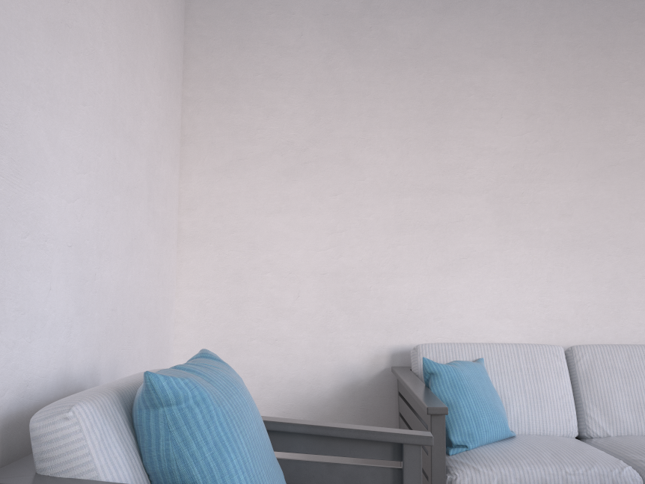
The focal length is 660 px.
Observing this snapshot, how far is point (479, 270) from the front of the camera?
3.11 meters

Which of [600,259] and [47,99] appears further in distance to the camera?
[600,259]

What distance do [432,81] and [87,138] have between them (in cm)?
192

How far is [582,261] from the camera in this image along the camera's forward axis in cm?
313

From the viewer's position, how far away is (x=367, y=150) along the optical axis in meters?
3.14

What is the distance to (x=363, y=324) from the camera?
10.0ft

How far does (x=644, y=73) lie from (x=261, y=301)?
2.14 metres

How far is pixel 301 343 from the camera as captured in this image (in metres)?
3.04

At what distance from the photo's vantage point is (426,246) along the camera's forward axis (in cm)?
311

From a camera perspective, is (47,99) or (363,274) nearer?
(47,99)

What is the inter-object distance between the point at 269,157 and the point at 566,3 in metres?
1.64

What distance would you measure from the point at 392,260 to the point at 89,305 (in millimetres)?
1633

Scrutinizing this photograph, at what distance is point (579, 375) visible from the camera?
285 cm

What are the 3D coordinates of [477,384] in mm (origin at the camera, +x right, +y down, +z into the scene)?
(599, 554, 2598)

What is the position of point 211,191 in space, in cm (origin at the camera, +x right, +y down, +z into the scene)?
(-52, -24, 309)

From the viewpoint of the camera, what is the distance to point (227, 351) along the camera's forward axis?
9.92 ft

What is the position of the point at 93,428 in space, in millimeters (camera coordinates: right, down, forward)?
(-395, 322, 1147)

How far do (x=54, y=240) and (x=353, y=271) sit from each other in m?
1.76

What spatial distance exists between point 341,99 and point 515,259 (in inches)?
43.6

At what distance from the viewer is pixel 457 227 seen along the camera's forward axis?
10.2 feet

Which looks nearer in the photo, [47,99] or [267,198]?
[47,99]
